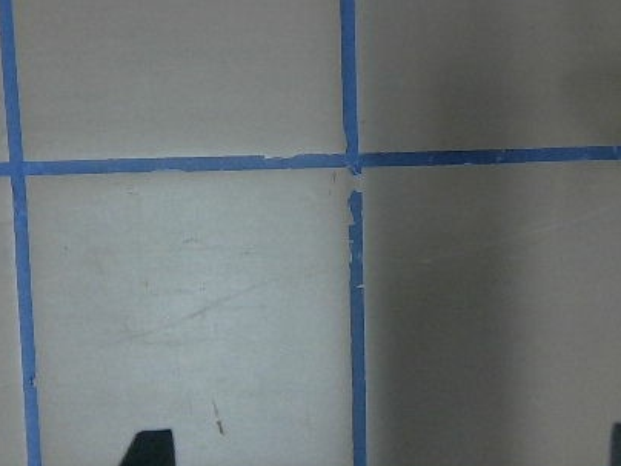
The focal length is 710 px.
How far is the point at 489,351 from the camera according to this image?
0.521 metres

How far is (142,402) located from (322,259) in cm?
17.0

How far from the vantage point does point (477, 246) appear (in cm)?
50.9

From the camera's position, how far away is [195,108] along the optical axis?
0.502m

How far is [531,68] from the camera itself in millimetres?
487

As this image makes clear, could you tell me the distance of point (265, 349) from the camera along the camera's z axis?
0.528 m

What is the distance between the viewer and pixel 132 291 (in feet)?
1.723

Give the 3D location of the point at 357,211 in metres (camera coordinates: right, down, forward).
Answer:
(0.034, -0.015, 0.509)

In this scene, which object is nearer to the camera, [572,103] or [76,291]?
[572,103]

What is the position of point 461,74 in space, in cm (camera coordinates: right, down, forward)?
(10.6, -11.1, 49.0)

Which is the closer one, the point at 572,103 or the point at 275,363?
the point at 572,103

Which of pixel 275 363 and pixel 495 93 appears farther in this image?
pixel 275 363

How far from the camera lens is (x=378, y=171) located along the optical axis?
50.4cm

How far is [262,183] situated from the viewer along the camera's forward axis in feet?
1.668

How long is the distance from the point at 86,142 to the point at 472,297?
297mm

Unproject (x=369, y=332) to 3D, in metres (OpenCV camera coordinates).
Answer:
(0.043, 0.072, 0.523)

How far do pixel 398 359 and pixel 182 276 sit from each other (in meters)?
0.169

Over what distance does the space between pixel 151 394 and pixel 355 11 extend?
1.030 ft

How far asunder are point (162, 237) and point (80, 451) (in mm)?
173

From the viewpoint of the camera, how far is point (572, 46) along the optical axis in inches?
19.04

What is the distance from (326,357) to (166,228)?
0.489 feet
